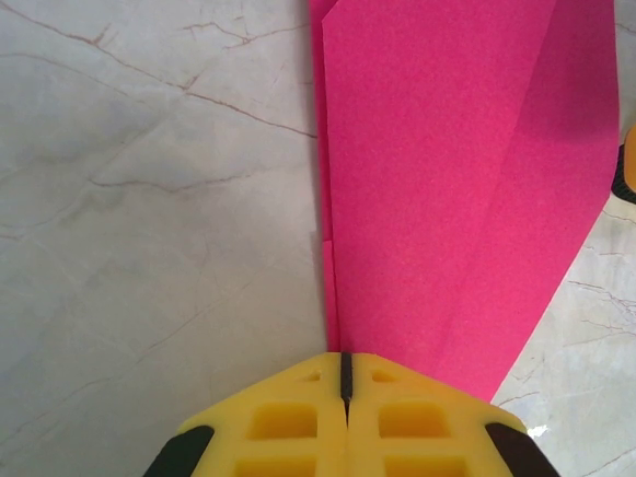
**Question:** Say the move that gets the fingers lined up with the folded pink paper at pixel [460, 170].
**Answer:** 1.0 inches to the right; 1.5 inches up

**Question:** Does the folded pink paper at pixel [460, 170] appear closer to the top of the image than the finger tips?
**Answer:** yes

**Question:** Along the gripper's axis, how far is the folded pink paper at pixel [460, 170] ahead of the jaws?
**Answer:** 1.0 inches

